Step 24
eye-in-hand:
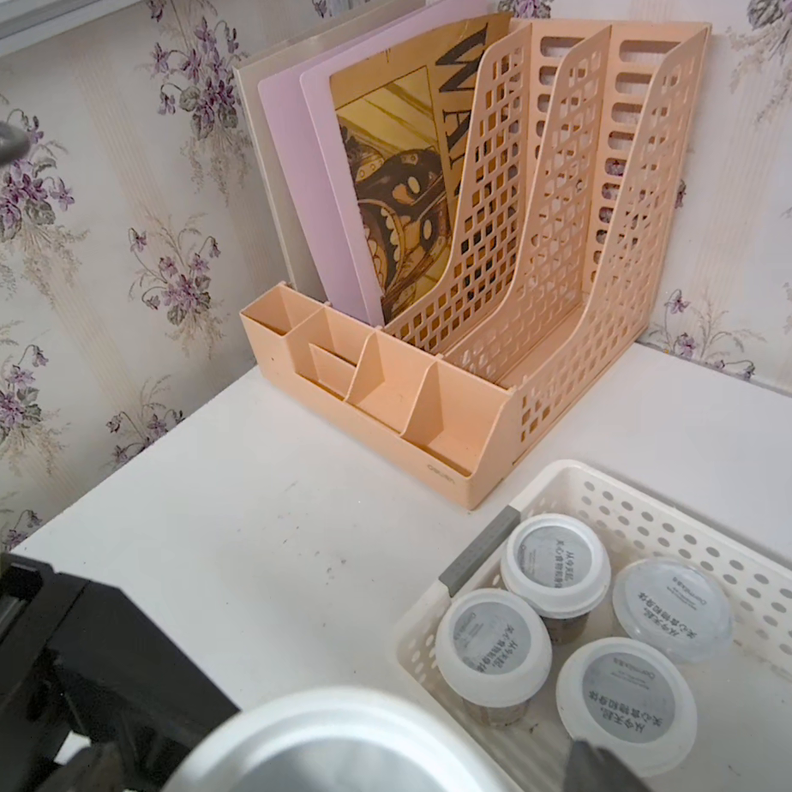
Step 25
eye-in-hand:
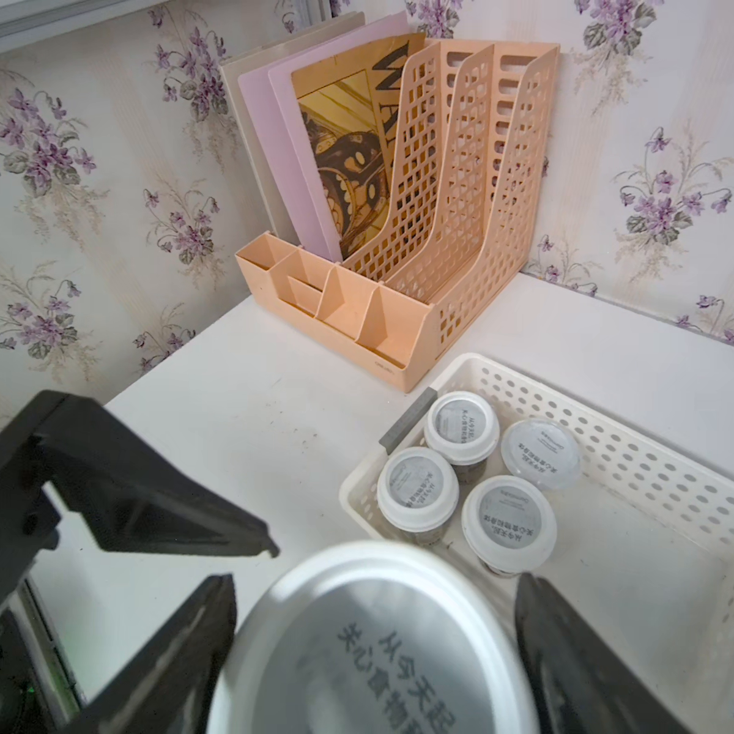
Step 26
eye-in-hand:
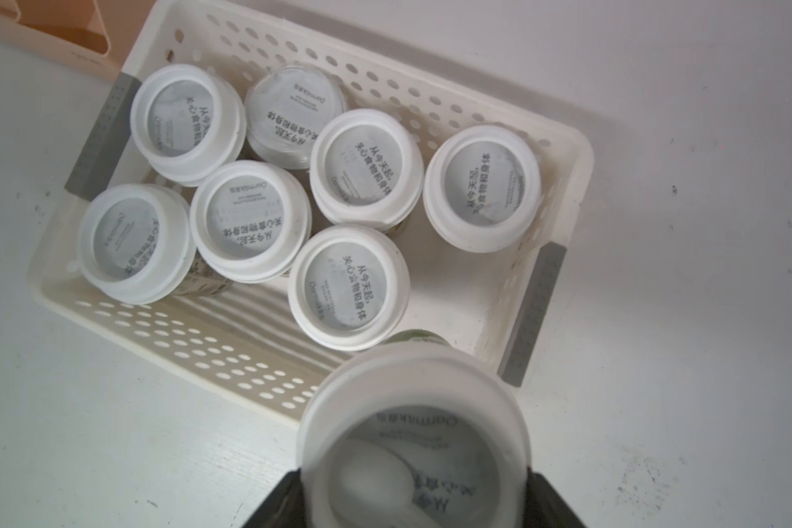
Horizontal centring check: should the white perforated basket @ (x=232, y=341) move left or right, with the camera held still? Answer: Right.
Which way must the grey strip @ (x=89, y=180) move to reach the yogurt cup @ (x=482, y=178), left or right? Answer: Right.
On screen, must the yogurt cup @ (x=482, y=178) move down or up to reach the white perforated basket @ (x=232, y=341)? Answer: Down.
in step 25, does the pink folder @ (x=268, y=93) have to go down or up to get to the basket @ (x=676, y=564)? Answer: Down.
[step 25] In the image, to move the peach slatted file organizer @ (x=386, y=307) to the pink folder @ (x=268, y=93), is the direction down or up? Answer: Up.
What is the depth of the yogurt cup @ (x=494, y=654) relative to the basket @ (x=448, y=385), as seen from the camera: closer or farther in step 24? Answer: Closer.
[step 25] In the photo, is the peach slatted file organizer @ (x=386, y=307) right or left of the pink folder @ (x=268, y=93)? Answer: Right.
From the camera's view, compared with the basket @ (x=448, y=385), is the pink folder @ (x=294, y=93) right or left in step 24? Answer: Left.
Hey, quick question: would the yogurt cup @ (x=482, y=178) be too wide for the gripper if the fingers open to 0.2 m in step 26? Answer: No.
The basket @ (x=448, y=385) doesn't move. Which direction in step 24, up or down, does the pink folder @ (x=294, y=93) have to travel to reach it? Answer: Down.
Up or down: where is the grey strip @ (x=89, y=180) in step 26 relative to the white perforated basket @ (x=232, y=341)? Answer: Up.
